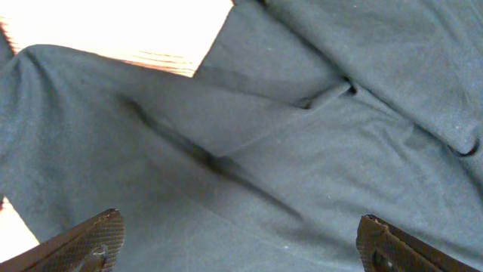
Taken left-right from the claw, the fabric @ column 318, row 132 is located 7.8 centimetres to the right.
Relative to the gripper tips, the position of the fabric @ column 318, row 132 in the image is higher.
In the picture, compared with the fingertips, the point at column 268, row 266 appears lower.
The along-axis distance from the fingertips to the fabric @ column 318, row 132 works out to 15.6 centimetres.
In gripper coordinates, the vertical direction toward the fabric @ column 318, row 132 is down.
